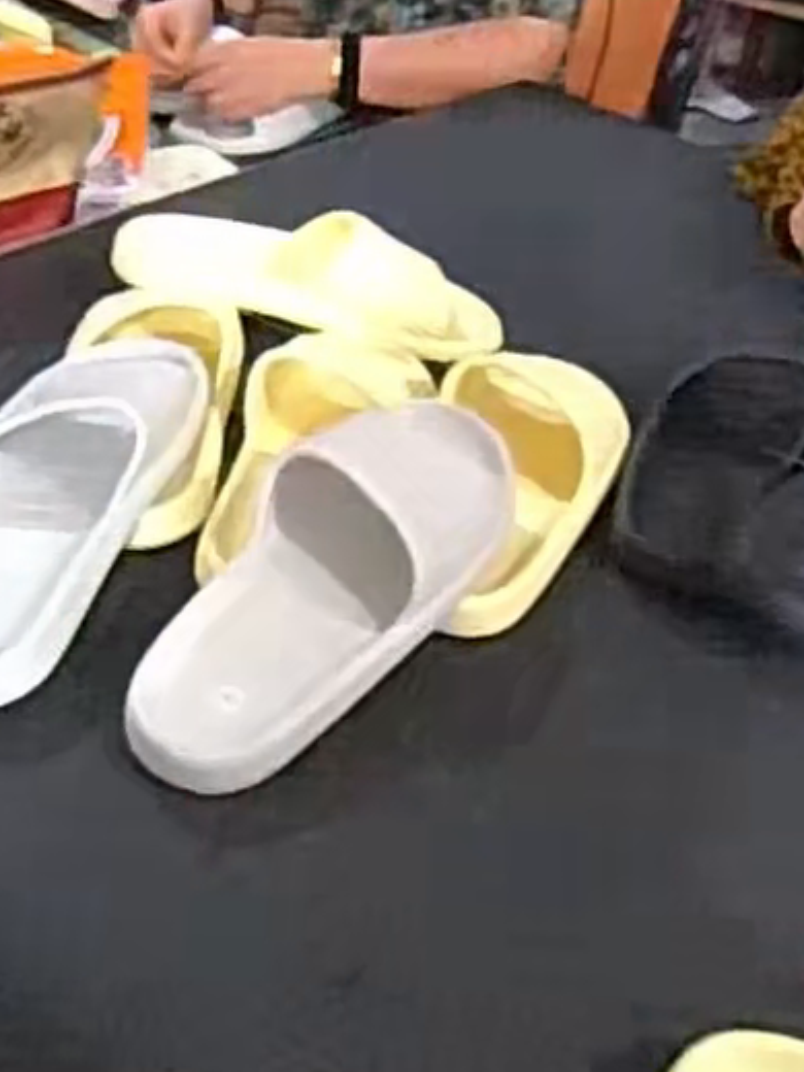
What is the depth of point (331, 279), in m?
0.921
